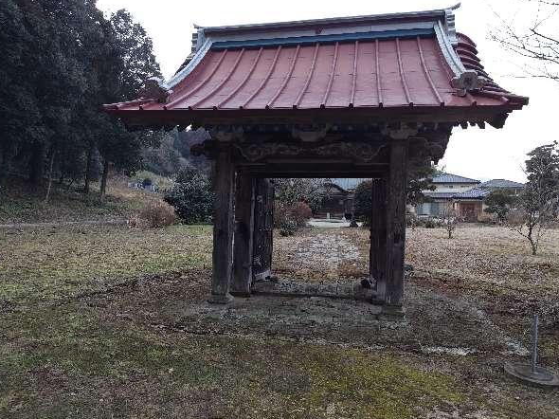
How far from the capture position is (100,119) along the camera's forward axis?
2867 centimetres

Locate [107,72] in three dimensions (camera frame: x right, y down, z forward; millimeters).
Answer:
(-12090, -9627, 30379)

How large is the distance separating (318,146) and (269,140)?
735mm

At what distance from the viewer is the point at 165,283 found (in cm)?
821

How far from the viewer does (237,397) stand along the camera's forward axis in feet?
11.4

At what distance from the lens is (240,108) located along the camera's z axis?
494 cm

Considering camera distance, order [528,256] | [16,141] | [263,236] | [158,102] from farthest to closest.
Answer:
[16,141]
[528,256]
[263,236]
[158,102]

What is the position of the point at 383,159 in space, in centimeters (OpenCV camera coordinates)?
(141, -67, 585)

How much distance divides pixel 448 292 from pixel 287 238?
38.2 feet

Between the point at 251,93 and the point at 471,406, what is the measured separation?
4196 mm

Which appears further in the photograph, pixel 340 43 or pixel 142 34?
pixel 142 34

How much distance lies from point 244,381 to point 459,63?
15.0 feet

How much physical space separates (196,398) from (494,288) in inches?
292

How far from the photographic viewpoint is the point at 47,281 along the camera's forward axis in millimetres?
7930

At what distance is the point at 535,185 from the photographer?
20.1m

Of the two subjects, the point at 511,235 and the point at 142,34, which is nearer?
the point at 511,235

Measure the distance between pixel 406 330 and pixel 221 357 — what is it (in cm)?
240

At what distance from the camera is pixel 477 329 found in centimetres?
571

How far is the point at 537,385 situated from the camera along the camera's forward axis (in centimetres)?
388

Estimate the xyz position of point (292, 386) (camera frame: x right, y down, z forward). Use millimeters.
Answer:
(110, 1517, 3714)

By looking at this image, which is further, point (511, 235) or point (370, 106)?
point (511, 235)

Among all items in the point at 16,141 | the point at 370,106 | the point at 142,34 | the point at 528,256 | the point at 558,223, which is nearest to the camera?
the point at 370,106

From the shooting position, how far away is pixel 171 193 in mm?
24949
